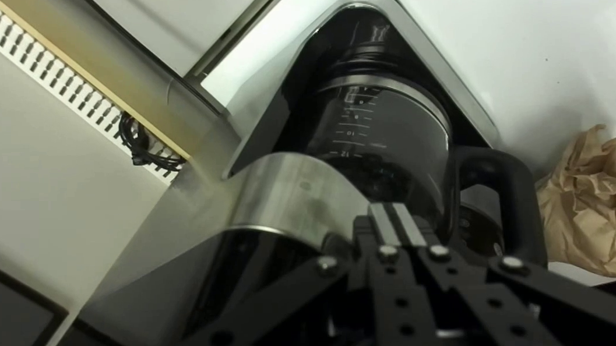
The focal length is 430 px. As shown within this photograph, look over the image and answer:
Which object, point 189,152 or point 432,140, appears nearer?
point 432,140

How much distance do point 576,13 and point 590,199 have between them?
16.0cm

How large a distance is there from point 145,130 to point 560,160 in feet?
1.442

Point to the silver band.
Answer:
(292, 193)

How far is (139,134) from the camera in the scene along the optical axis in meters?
0.485

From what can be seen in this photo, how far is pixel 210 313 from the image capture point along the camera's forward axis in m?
0.143

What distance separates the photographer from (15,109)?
456 mm

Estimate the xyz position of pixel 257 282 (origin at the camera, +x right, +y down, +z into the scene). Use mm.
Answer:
(-17, 37, 143)

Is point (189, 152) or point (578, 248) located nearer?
point (578, 248)

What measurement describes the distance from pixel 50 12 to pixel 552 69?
50.6cm

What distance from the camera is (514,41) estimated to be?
375 millimetres

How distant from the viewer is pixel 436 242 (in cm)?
14.0

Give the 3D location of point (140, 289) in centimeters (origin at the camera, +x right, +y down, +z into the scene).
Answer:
(-7.4, 5.2, 18.9)

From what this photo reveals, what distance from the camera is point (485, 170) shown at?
1.085 ft

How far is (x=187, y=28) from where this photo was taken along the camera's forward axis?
54.4cm

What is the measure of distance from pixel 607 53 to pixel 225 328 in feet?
1.309

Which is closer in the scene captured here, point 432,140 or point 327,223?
point 327,223

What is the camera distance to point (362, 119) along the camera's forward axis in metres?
0.297
